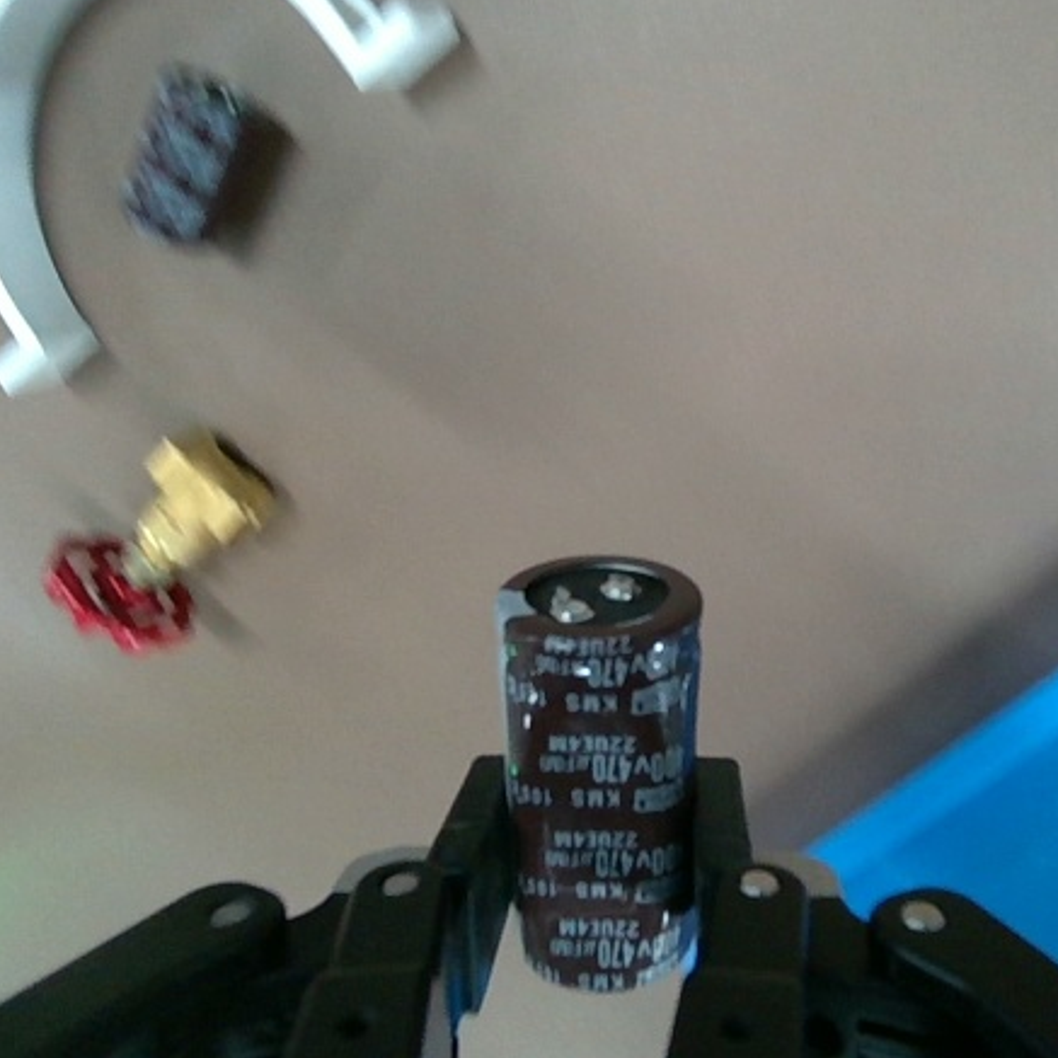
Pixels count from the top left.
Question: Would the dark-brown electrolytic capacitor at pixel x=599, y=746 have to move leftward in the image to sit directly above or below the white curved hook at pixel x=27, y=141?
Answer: Yes.

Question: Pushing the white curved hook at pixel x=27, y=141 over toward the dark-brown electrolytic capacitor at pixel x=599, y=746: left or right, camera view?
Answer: Right.

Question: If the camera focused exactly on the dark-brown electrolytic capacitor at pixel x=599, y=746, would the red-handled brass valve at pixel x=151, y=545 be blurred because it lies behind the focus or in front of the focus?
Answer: Behind the focus.

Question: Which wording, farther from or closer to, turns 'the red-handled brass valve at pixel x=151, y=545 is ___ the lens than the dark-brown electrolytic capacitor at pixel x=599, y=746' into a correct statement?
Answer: Farther from.

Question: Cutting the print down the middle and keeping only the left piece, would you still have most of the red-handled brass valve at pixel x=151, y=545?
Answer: Yes.

